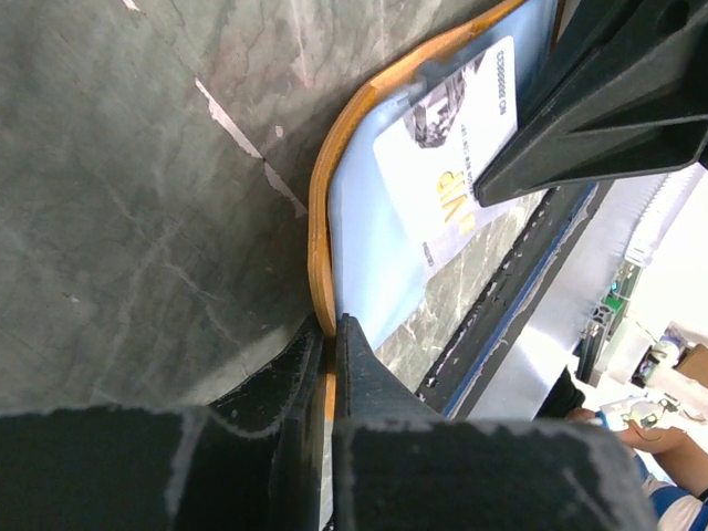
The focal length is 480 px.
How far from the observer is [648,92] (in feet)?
0.524

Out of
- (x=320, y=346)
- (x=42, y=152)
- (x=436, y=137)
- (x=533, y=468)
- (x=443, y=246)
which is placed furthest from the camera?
(x=443, y=246)

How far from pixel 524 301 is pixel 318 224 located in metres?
0.269

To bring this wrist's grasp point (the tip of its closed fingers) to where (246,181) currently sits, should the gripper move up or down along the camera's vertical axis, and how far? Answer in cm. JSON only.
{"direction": "up", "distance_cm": 3.9}

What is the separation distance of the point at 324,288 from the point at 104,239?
5.6 cm

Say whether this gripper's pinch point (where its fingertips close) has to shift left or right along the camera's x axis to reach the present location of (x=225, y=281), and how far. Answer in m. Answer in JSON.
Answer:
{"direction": "left", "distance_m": 0.028}

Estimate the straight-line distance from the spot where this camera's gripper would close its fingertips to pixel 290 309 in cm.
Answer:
1.5

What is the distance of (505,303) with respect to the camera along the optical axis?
327mm

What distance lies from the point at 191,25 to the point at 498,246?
0.714 feet

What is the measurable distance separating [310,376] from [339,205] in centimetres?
5.2

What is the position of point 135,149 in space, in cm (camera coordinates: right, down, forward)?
(-4.2, -2.2, 9.2)

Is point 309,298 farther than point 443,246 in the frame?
No

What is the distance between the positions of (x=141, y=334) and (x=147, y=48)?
6.3cm

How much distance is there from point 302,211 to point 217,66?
4.8cm

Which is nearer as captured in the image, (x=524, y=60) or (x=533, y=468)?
(x=533, y=468)

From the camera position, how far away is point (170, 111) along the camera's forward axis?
9.4 cm

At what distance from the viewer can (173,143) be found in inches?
3.84

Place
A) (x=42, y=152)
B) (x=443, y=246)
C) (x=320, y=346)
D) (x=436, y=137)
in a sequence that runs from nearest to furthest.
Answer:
(x=42, y=152) → (x=320, y=346) → (x=436, y=137) → (x=443, y=246)

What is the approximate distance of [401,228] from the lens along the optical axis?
0.529ft

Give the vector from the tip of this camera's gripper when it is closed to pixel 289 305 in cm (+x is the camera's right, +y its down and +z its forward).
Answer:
(-1.5, -0.6, 0.1)

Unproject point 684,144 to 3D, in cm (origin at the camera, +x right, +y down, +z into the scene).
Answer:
(12.0, -4.4, 17.2)

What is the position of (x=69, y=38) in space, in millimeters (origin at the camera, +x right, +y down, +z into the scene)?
(-46, -37, 76)

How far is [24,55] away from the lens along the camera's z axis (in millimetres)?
73

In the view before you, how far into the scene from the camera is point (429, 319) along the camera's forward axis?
243 millimetres

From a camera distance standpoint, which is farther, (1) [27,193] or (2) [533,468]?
(1) [27,193]

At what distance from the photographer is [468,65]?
141 mm

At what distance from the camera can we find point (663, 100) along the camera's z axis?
162mm
